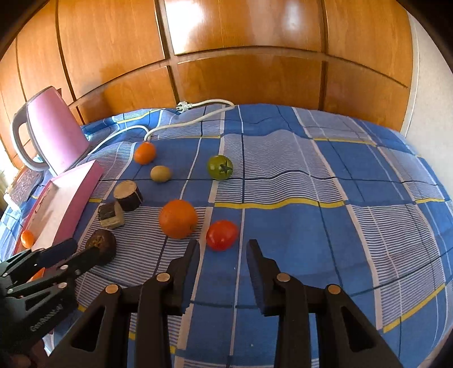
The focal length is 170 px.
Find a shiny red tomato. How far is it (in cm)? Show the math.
Position in the image: (222, 235)
Edges: (212, 250), (230, 221)
Apparent size = sqrt((230 - 212)^2 + (250 - 221)^2) = 34 px
Physical size: about 3.1 cm
Depth = focal length * physical size / apparent size = 170 * 3.1 / 34 = 15.5 cm
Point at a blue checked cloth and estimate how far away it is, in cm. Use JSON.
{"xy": [311, 175], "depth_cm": 21.2}
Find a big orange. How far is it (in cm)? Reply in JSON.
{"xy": [178, 219], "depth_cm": 15.7}
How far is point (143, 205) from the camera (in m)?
0.211
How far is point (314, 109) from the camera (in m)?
0.388
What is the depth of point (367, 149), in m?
0.247
